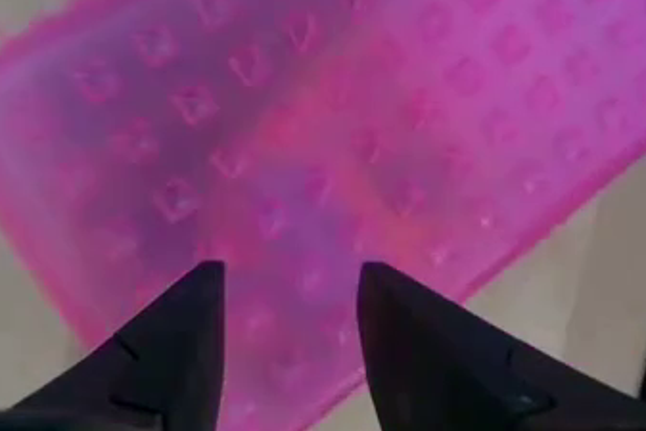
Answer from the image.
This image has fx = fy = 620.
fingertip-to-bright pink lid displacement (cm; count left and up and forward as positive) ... [-2, 3, 6]
